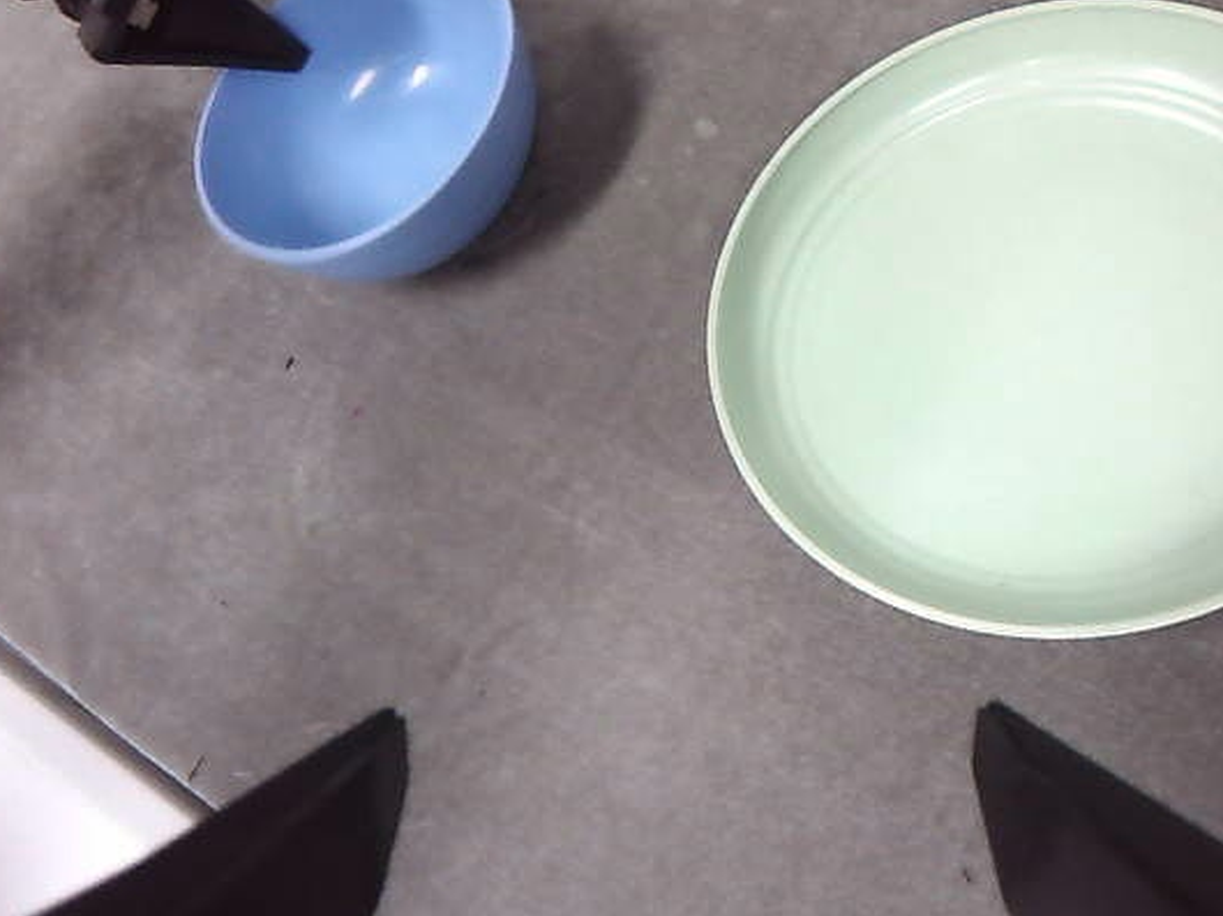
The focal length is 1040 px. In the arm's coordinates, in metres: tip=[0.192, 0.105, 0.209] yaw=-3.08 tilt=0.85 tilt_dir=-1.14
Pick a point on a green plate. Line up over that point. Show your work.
Green plate: pixel (1058, 331)
Going straight down, the gripper lands at: (941, 854)
Offset right in the picture ≈ 0.048 m
Offset up in the picture ≈ 0.150 m
Picture right, in the arm's axes = (cos(yaw), sin(yaw)) = (cos(-3.08), sin(-3.08)) = (-0.998, -0.062)
Picture up, in the arm's axes = (-sin(yaw), cos(yaw)) = (0.062, -0.998)
Move = offset right × picture right + offset up × picture up = 0.048 × (-0.998, -0.062) + 0.150 × (0.062, -0.998) = (-0.039, -0.153) m
New position = tip + move = (0.192, 0.105) + (-0.039, -0.153) = (0.153, -0.048) m
Length of the move = √((-0.039)² + (-0.153)²) = 0.158 m
Lined up before the move (within 0.02 m)? 0.158 ≥ 0.02, so no
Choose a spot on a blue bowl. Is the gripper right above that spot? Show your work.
Blue bowl: pixel (361, 164)
Going straight down, the gripper lands at: (941, 854)
Offset right in the picture ≈ -0.205 m
Offset up in the picture ≈ 0.264 m
Picture right, in the arm's axes = (cos(yaw), sin(yaw)) = (cos(-3.08), sin(-3.08)) = (-0.998, -0.062)
Picture up, in the arm's axes = (-sin(yaw), cos(yaw)) = (0.062, -0.998)
Move = offset right × picture right + offset up × picture up = -0.205 × (-0.998, -0.062) + 0.264 × (0.062, -0.998) = (0.221, -0.251) m
New position = tip + move = (0.192, 0.105) + (0.221, -0.251) = (0.413, -0.146) m
Length of the move = √(0.221² + (-0.251)²) = 0.334 m
Lined up (within 0.02 m)? 0.334 ≥ 0.02, so no
